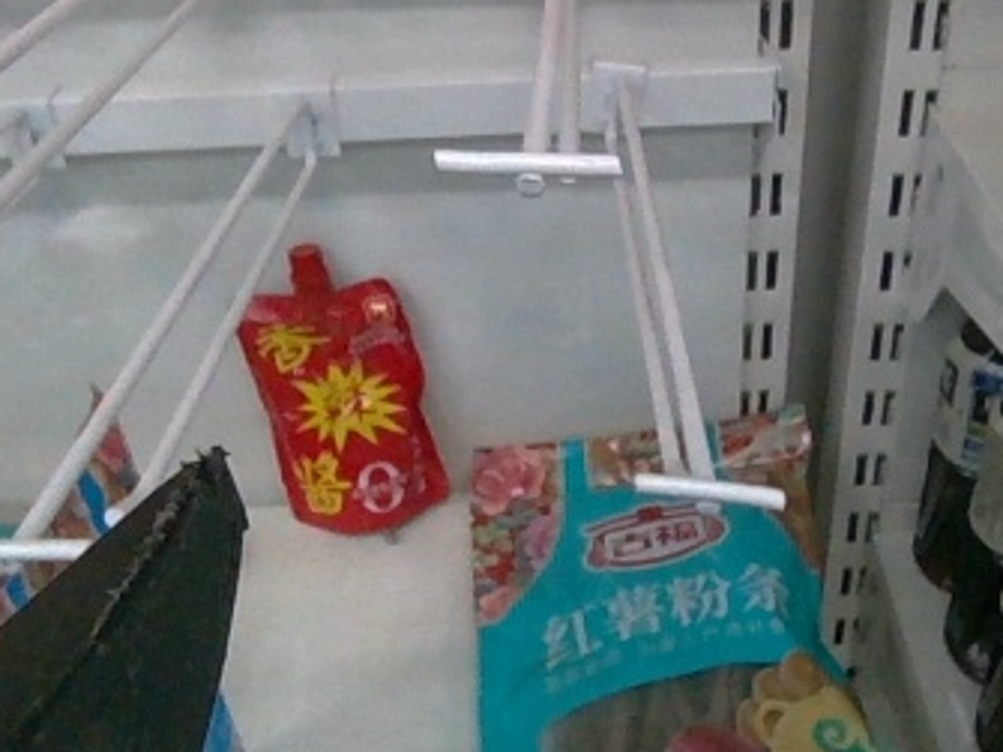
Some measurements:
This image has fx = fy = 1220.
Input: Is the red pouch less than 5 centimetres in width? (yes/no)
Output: no
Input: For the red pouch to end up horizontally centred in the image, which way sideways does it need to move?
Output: right
